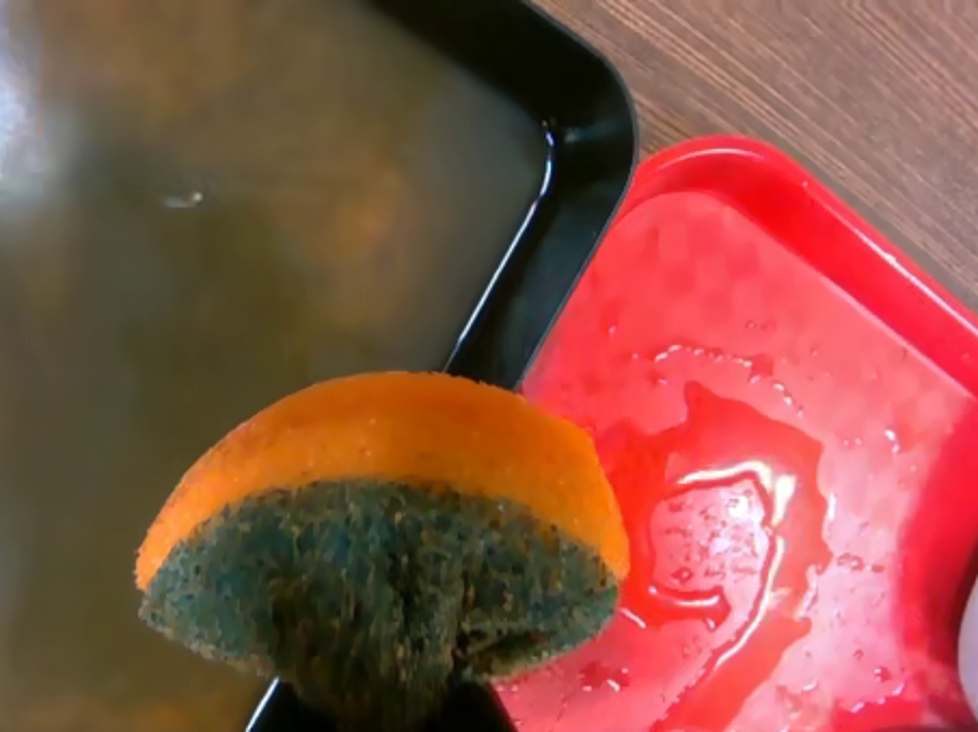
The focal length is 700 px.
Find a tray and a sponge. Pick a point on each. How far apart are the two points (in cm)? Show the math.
Tray: at (832, 432), depth ≈ 25.4 cm
Sponge: at (385, 549), depth ≈ 7.1 cm
Difference across the image ≈ 16.2 cm
Depth difference = 25.4 - 7.1 = 18.3 cm
Total distance = √(difference across the image² + depth difference²) = √(16.2² + 18.3²) = 24.4 cm
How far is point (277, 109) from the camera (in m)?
0.18
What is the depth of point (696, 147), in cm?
20.2
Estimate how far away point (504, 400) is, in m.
0.08
